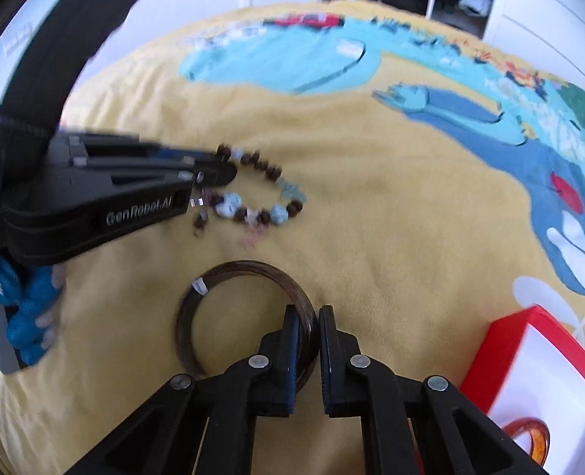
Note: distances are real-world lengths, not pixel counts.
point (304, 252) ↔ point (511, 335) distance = 12 cm.
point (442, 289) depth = 12 cm.
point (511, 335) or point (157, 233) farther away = Point (157, 233).
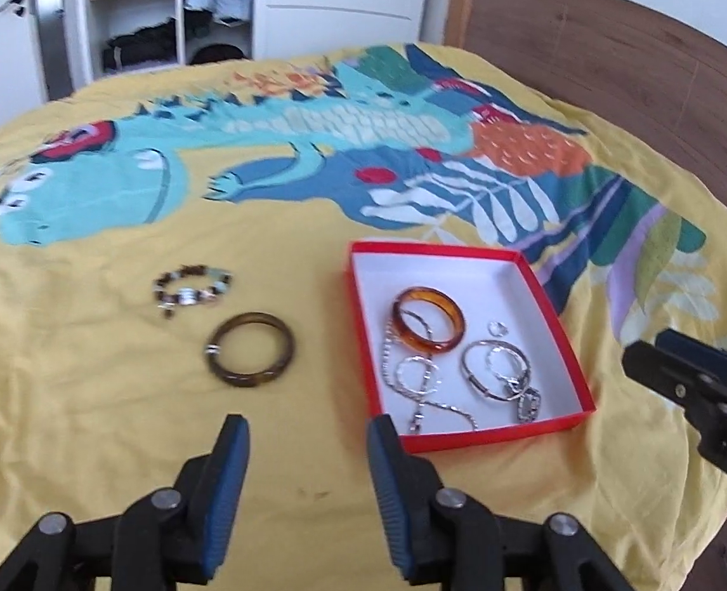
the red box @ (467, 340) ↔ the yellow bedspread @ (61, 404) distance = 38 cm.
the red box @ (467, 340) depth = 37 cm.
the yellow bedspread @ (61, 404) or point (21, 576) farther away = The yellow bedspread @ (61, 404).
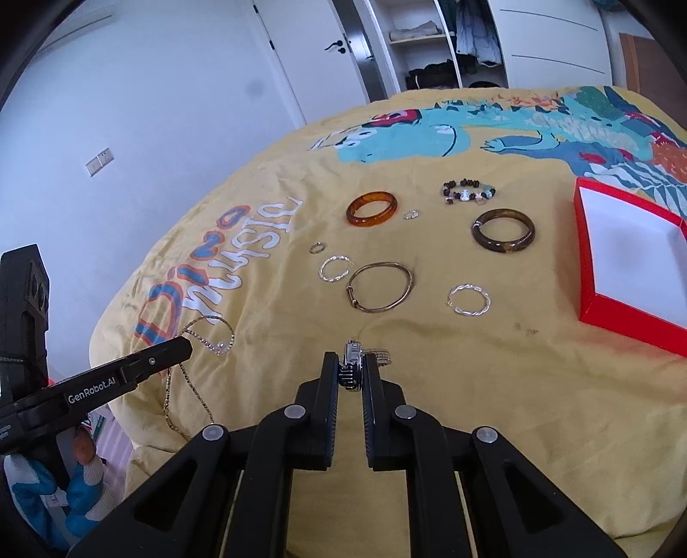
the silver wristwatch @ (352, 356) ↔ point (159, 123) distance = 190 cm.
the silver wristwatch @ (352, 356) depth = 13 cm.
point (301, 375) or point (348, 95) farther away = Point (348, 95).
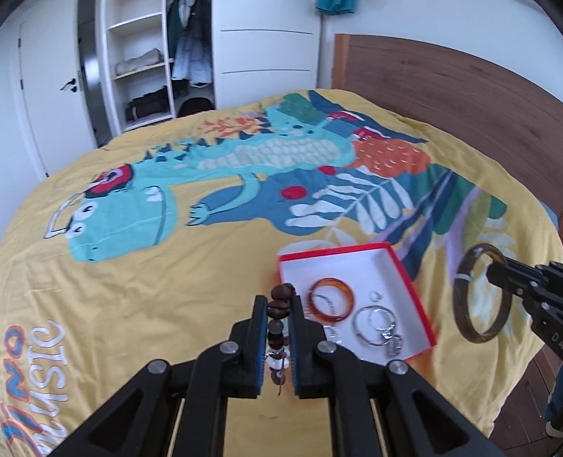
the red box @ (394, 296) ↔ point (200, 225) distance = 40 cm.
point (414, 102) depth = 85 cm.
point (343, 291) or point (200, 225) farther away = Point (200, 225).
